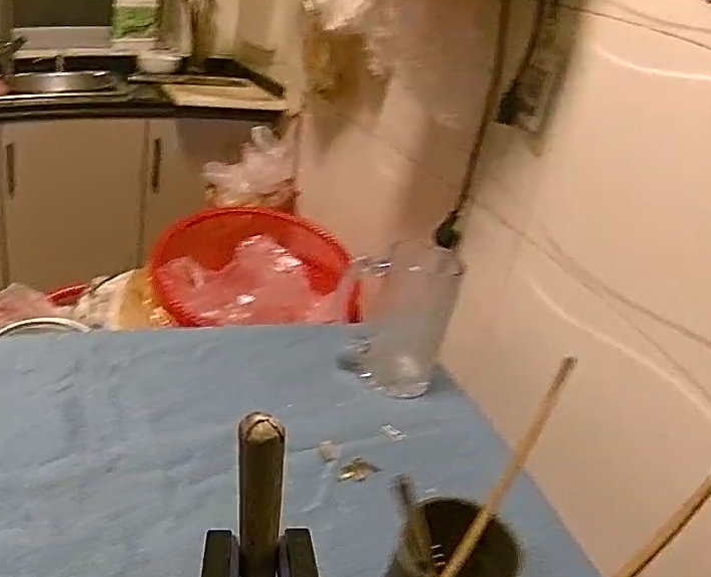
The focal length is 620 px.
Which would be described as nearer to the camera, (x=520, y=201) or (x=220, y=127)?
(x=520, y=201)

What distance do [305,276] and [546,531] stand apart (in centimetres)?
59.4

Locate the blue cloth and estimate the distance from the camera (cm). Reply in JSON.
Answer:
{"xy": [9, 462], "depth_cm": 43.6}

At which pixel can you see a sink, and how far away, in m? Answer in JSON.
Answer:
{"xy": [16, 87], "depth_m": 1.353}

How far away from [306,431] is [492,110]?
0.494 metres

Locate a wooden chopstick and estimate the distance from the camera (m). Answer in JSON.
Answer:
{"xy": [509, 473], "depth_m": 0.389}

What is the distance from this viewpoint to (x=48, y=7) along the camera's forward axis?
5.597 feet

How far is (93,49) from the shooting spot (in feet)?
5.747

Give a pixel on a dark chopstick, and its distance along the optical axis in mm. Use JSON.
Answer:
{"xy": [260, 473], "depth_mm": 98}

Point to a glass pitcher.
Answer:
(409,328)

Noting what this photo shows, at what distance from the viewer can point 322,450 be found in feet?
1.805

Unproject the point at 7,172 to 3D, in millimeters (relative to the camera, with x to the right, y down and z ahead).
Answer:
(-830, -315, 1323)

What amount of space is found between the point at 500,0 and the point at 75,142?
41.95 inches

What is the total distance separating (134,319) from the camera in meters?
0.911

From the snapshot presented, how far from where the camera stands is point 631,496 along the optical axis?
1.928 ft

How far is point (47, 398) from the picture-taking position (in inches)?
20.40

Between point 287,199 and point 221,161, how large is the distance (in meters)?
0.235

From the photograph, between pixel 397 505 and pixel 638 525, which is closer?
pixel 397 505

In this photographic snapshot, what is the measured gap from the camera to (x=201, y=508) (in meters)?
0.454

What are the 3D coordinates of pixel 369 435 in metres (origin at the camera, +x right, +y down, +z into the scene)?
(0.015, 0.141, 0.585)

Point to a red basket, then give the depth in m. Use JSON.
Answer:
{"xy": [249, 278], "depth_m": 0.876}

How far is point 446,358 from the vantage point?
92.4 centimetres

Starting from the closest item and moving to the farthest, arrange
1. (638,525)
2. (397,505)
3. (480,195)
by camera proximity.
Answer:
(397,505)
(638,525)
(480,195)
